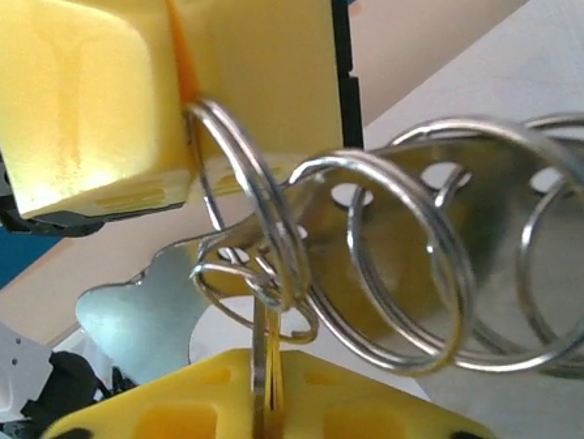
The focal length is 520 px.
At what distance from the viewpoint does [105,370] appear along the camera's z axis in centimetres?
68.0

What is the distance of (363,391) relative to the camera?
7.7cm

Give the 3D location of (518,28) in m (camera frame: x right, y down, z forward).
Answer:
(0.292, -0.248, 0.664)

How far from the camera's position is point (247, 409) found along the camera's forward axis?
7.1 centimetres

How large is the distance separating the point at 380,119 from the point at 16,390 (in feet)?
1.74

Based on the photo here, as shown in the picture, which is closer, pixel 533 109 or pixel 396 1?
pixel 533 109

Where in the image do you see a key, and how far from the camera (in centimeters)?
(264, 365), 8.0 centimeters

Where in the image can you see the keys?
(264, 401)

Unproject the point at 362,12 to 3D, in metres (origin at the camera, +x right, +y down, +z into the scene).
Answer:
(0.098, -0.288, 0.704)

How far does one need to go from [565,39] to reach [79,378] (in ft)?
2.09

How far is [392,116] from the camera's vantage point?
2.274 feet

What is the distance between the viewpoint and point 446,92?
66.0cm

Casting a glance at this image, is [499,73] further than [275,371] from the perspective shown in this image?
Yes

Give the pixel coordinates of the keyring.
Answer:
(430, 256)

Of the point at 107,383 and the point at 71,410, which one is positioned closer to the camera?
the point at 71,410

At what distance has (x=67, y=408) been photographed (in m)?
0.47

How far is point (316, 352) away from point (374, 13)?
0.47 metres

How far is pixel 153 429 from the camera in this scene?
0.228 feet

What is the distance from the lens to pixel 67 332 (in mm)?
813

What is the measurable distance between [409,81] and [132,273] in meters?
0.52
